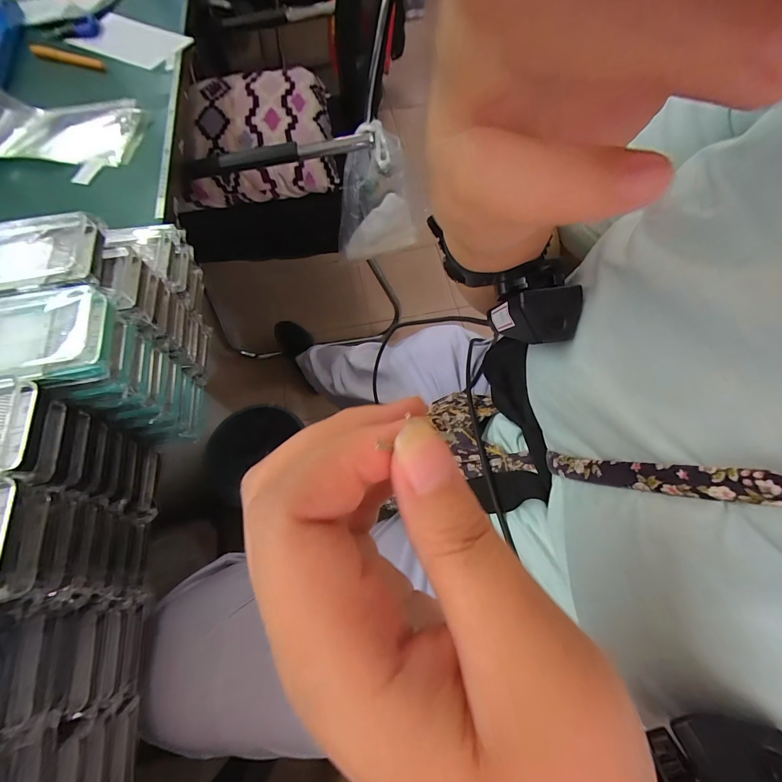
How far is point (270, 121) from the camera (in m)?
0.598
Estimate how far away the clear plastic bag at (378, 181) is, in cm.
67.7
